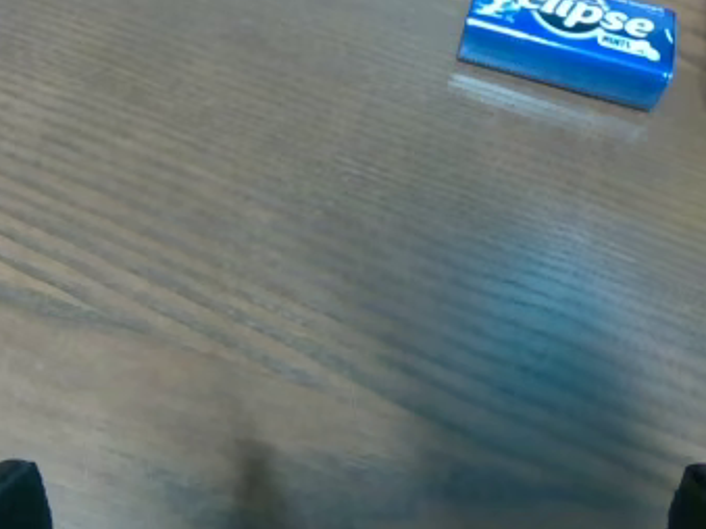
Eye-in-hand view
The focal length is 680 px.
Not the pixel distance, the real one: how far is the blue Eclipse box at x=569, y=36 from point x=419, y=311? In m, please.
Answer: 0.118m.
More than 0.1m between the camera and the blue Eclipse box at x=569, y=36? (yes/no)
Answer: Yes.
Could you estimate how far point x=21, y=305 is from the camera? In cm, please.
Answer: 19.7cm.
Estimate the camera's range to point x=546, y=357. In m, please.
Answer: 0.203m.
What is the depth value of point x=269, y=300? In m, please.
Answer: 0.205m.
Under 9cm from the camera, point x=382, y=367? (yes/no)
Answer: No.
